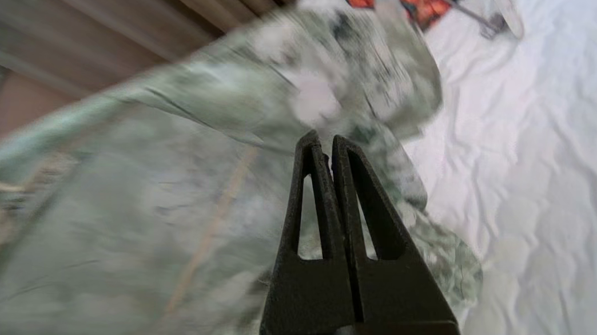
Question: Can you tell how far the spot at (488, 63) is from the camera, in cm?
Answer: About 73.9 cm.

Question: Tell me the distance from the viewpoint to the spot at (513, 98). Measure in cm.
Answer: About 68.9 cm.

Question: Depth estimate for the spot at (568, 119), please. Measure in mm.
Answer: About 621 mm.

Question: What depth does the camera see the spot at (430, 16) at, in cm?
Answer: About 83.7 cm.

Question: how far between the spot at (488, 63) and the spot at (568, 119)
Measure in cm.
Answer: About 19.2 cm.

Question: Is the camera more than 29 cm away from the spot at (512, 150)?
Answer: Yes.

